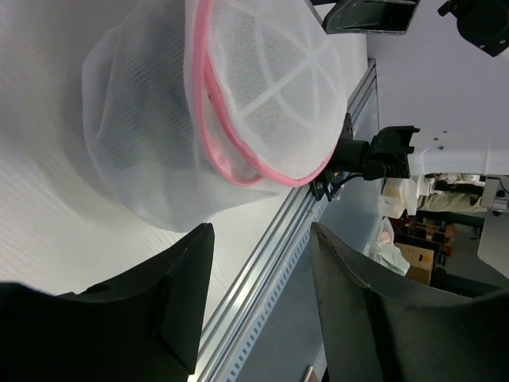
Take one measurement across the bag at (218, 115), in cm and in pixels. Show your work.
True size ≈ 18.2 cm
Edges: (83, 115), (343, 115)
Size in pixels = 343 − 83 = 260 px
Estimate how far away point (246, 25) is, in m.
0.154
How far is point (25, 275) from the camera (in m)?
0.202
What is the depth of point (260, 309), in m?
0.469
